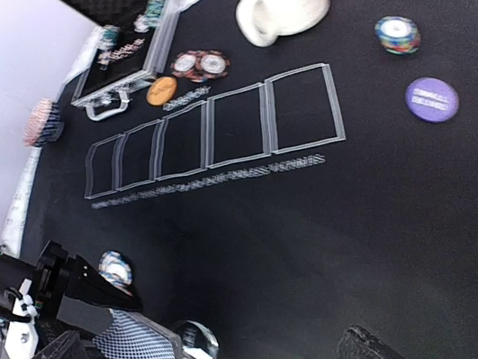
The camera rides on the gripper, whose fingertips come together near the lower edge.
<question>State the lateral offset of the orange disc with respect to the gripper tips. Reply in plain English.</question>
<answer>Compared with the fingertips, the orange disc sits off to the side by 0.067 meters to the left.</answer>
<question>How far in front of the end effector tip, along its axis, is the orange disc? Reply in plain English.</question>
<answer>In the pointing direction, the distance still to close between the jaws and the orange disc is 0.393 meters.</answer>
<question>In the wrist camera image, does the gripper need to move up or down to point straight at the orange disc? Reply in plain English.</question>
<answer>Seen from the hand camera, aiming at the orange disc calls for a shift up.</answer>
